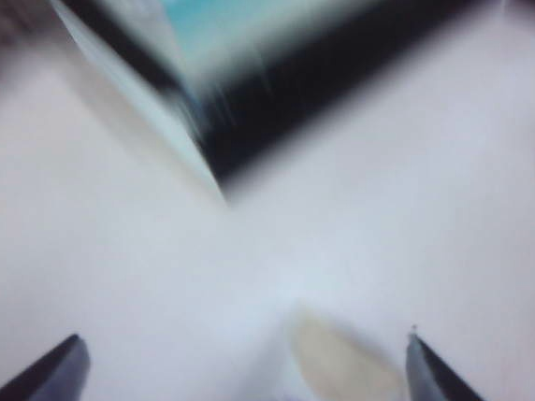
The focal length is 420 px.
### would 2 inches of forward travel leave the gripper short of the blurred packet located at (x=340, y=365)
Yes

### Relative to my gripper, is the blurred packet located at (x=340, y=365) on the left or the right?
right

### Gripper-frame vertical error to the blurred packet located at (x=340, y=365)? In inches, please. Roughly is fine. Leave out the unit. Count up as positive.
-4

